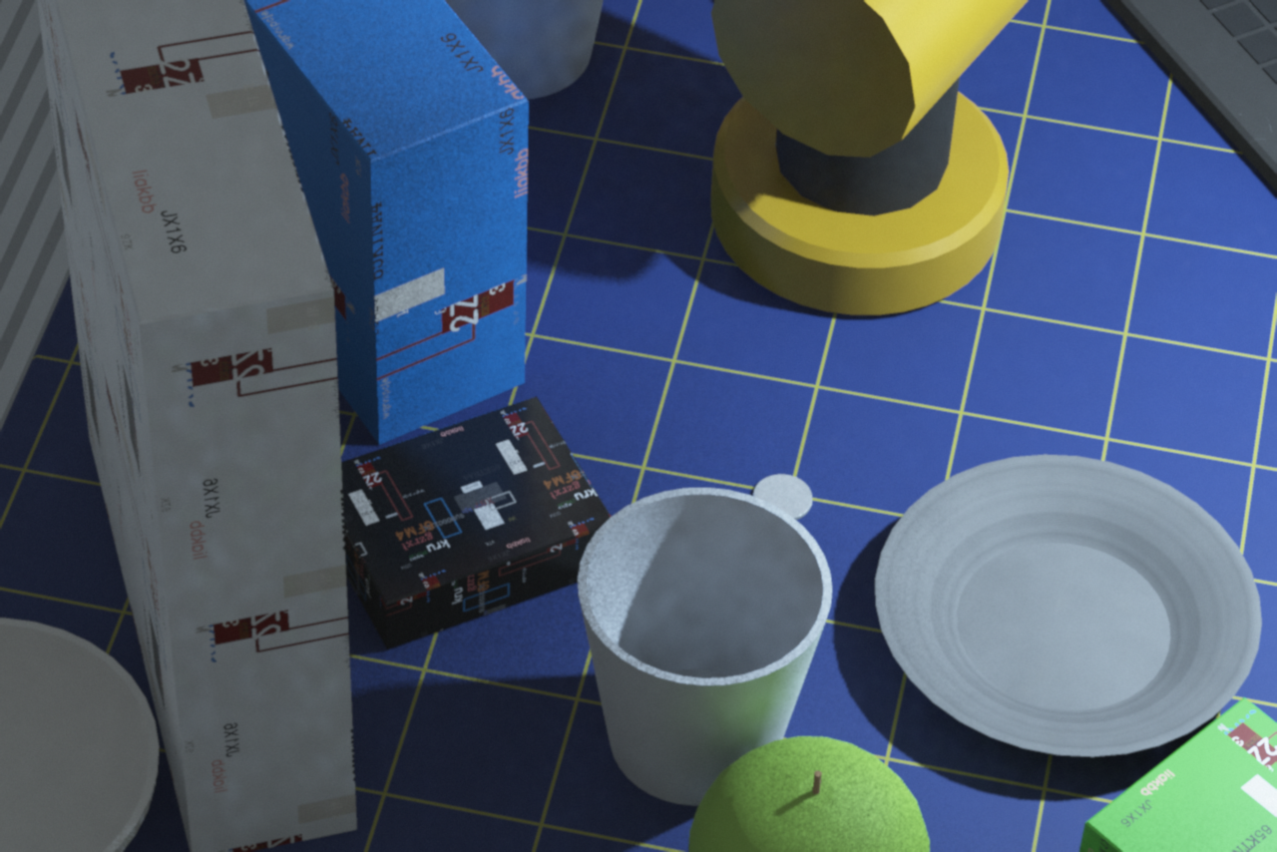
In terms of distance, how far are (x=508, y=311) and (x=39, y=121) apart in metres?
1.46

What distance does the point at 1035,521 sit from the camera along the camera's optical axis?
141.5 cm

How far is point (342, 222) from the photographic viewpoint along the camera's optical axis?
1378 mm

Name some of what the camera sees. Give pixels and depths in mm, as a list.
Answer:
- box [465,521]: 1381 mm

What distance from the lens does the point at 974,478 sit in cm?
141.6

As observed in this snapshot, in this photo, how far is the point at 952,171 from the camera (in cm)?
150.0

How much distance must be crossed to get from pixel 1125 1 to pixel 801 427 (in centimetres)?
27.9

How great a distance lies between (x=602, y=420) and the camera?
145.3cm

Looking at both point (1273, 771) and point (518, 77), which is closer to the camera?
point (1273, 771)

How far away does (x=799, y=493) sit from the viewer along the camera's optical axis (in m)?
1.43

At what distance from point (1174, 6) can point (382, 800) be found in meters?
0.53

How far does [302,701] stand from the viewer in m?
1.26

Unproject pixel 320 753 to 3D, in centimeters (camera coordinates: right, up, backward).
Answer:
(-10.9, -11.2, -128.2)

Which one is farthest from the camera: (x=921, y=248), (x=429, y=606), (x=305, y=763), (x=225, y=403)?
(x=921, y=248)

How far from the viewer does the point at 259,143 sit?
1.15 metres

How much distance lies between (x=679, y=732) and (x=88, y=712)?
0.21m

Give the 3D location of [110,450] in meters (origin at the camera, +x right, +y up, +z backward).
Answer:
(-0.188, -0.009, -1.332)

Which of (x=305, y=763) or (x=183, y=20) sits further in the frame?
(x=305, y=763)
